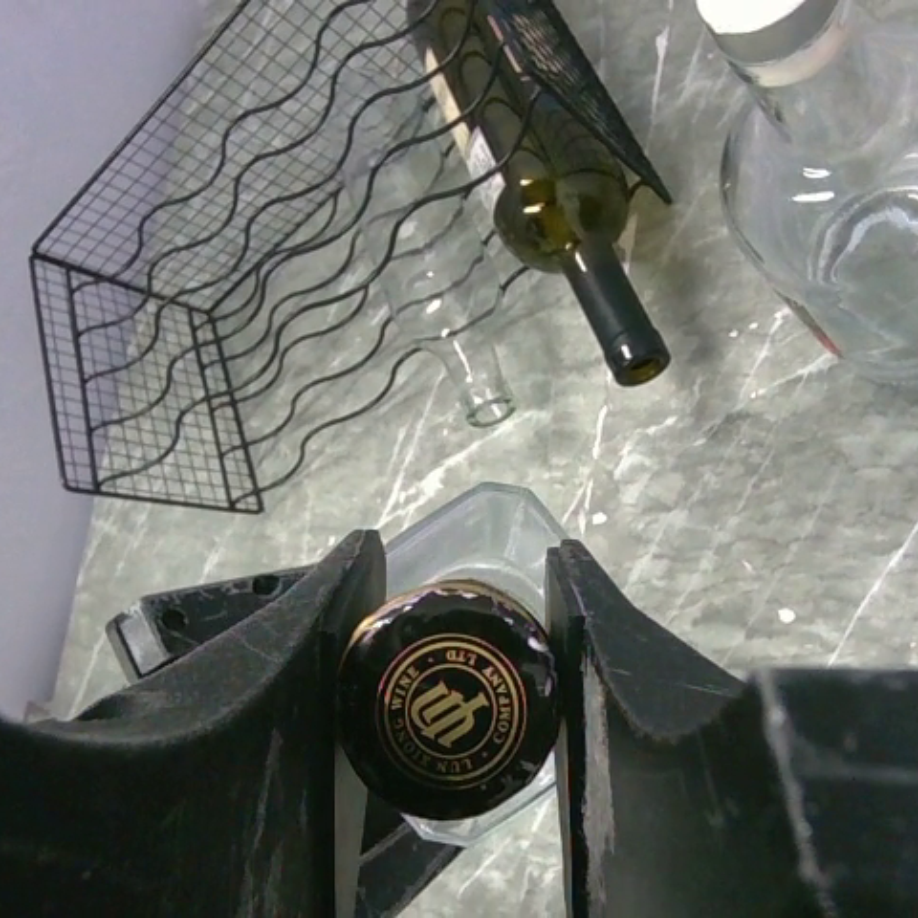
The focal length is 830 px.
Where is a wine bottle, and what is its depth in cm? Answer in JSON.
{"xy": [557, 190], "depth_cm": 42.9}
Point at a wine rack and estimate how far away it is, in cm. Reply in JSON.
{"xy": [226, 349], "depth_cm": 67.6}
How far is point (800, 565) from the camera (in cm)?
39.5
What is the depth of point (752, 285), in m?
0.433
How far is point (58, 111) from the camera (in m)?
0.722
